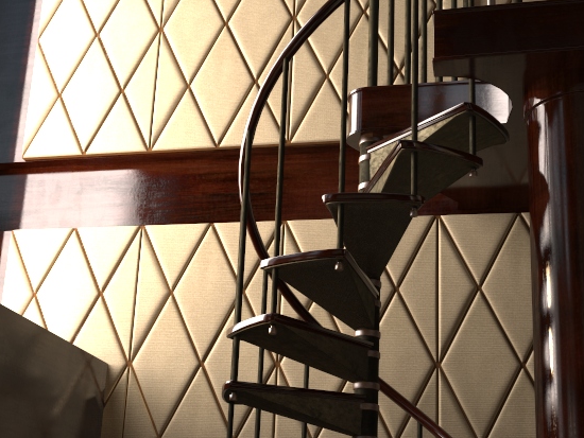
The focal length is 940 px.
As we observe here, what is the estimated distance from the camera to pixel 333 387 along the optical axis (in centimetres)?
350

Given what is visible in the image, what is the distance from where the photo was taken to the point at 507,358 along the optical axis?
11.2 feet

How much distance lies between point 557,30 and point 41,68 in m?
2.47

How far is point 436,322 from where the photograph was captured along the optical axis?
352 centimetres

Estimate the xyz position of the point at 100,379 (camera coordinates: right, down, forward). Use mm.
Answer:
(-753, 629, 3636)

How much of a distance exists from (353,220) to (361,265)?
245 millimetres

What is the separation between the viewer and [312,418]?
9.29 ft

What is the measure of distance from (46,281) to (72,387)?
0.67 m

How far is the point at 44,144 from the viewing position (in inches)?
163

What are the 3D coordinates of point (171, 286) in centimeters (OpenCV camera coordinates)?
(-49, 27, 378)

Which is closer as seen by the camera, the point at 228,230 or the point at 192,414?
the point at 192,414

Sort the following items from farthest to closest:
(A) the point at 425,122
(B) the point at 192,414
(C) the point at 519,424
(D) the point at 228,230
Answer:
(D) the point at 228,230 → (B) the point at 192,414 → (C) the point at 519,424 → (A) the point at 425,122

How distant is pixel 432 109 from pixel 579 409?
45.2 inches

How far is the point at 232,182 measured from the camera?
4001 mm

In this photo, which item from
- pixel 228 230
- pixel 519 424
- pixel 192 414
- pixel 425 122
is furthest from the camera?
pixel 228 230

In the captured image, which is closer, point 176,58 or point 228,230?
point 228,230

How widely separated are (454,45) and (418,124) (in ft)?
1.11

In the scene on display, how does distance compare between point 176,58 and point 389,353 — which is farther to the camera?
point 176,58

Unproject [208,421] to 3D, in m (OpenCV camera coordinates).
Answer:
(-0.32, 0.77, 3.55)

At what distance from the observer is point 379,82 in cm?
392

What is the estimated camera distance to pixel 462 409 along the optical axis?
339 cm

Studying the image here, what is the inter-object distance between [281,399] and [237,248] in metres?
1.08

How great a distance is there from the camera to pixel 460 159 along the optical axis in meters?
2.79
